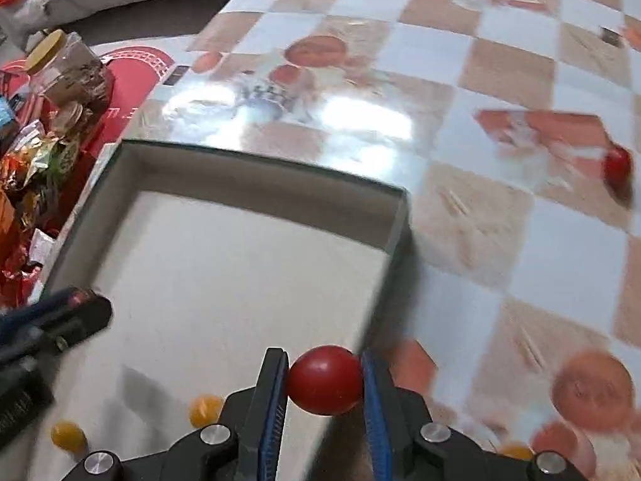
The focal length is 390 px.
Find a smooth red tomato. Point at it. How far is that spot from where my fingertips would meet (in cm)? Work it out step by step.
Where the fingertips would meet: pixel (326, 370), depth ≈ 12.9 cm
Smooth red tomato: pixel (326, 377), depth ≈ 10.9 cm
Ahead = object depth - fingertip depth = 10.9 - 12.9 = -2.0 cm
Right of the fingertips ≈ 0.0 cm
Down from the fingertips ≈ -0.3 cm
Total distance = sqrt(ahead^2 + right^2 + down^2) = sqrt((-2.0)^2 + 0.0^2 + (-0.3)^2) = 2.0 cm
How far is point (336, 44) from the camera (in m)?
0.275
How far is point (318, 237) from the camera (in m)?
0.218
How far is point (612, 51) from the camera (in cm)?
21.6
